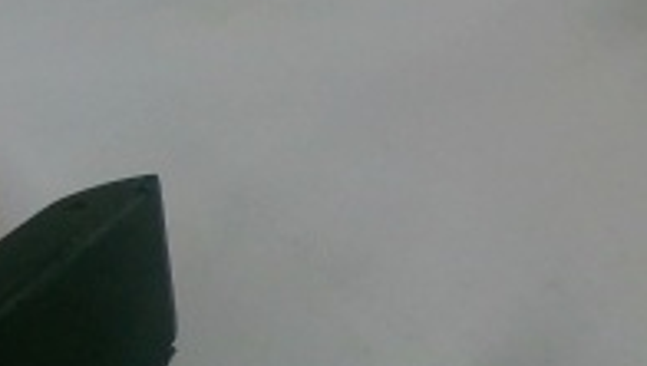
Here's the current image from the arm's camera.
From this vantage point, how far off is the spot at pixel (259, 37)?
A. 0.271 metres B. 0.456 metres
A. 0.271 metres
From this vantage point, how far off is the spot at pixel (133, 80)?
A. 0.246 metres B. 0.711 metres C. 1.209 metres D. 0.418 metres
A. 0.246 metres
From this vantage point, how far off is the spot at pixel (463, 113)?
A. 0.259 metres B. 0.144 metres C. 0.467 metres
A. 0.259 metres
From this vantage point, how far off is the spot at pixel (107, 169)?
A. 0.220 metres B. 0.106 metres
A. 0.220 metres
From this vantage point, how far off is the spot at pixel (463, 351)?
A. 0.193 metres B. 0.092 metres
A. 0.193 metres
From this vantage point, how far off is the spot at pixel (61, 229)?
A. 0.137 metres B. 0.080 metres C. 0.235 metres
B. 0.080 metres
